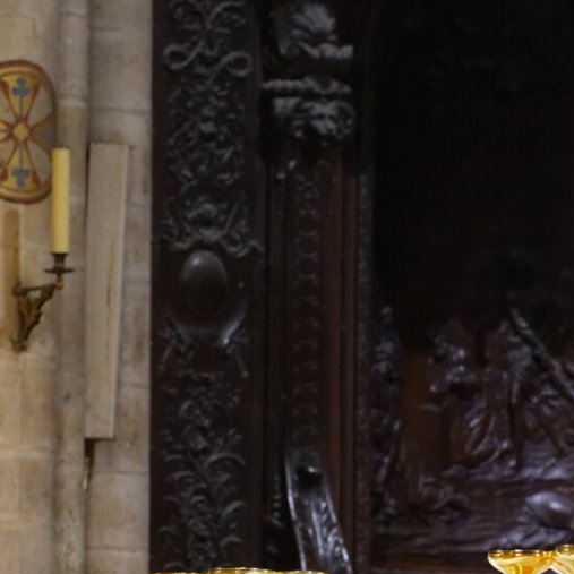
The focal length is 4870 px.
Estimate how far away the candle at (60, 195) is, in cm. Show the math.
Edges: (61, 147), (60, 255)
Actual size ~ 35.9 cm
Size in the image = sqrt((61 - 60)**2 + (255 - 147)**2) = 108 px
Depth = focal length * actual size / size in the image = 4870 * 35.9 / 108 = 1618.8 cm
